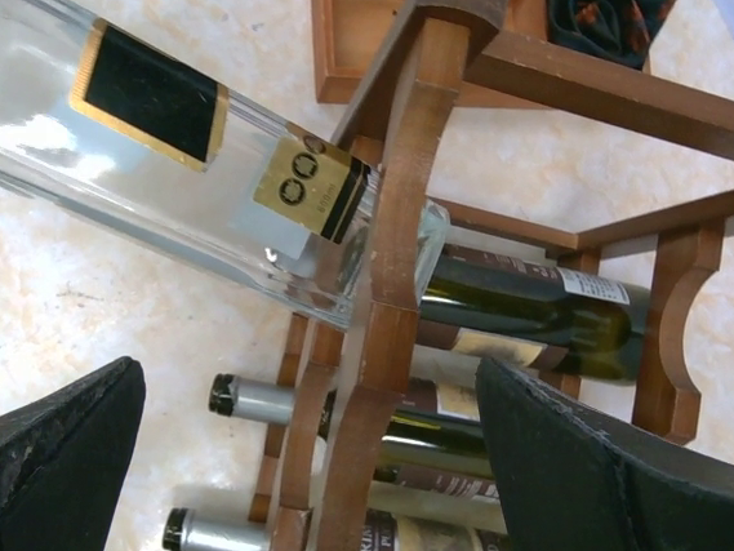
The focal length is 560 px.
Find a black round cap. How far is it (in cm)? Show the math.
Location: (174, 523)
Edge pixels: (170, 550), (178, 507)
Span in pixels = √((178 - 170)² + (550 - 507)²) = 44 px
Real span ≈ 2.7 cm
Distance = focal length × real span / span in pixels = 560 × 2.7 / 44 = 34.4 cm
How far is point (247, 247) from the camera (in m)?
0.206
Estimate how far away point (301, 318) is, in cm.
41.0
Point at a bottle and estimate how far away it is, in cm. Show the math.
Location: (8, 80)
Edge pixels: (75, 213), (147, 44)
Span in pixels = √((147 - 75)² + (213 - 44)²) = 184 px
Real span ≈ 6.3 cm
Distance = focal length × real span / span in pixels = 560 × 6.3 / 184 = 19.2 cm
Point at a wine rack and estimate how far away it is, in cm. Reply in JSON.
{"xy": [448, 48], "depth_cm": 17.5}
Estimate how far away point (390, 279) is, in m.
0.180
